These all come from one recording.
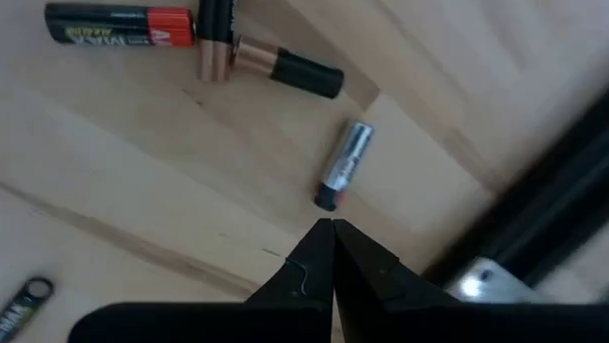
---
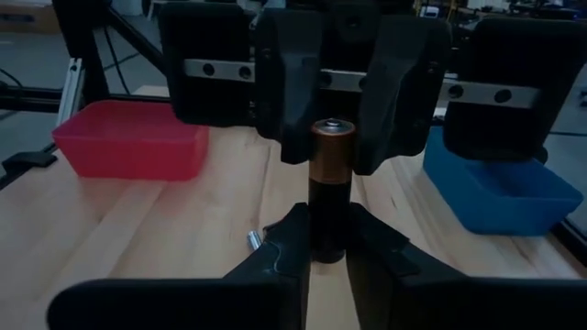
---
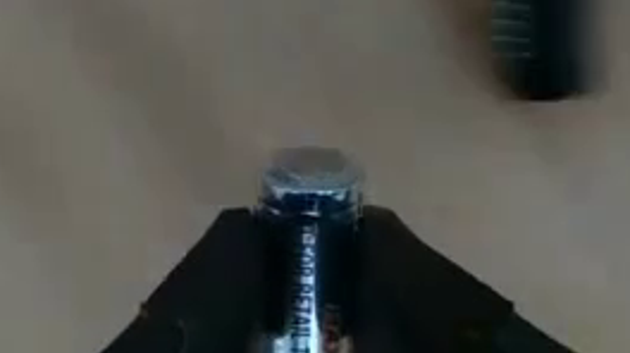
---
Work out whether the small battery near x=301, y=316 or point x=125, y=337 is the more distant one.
the small battery near x=301, y=316
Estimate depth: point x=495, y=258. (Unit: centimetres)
approx. 13.6 centimetres
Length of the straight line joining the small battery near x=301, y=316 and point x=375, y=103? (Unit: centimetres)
approx. 4.7 centimetres
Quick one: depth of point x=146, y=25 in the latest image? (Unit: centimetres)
approx. 12.9 centimetres
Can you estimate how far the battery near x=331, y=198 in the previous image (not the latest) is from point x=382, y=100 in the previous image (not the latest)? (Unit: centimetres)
approx. 3.8 centimetres
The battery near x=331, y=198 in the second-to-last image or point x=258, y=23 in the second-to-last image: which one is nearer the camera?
the battery near x=331, y=198 in the second-to-last image
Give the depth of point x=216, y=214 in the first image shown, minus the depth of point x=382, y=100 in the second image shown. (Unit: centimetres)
7.1 centimetres
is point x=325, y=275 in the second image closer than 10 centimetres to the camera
nope
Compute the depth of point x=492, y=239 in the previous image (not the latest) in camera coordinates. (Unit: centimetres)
approx. 36.9 centimetres
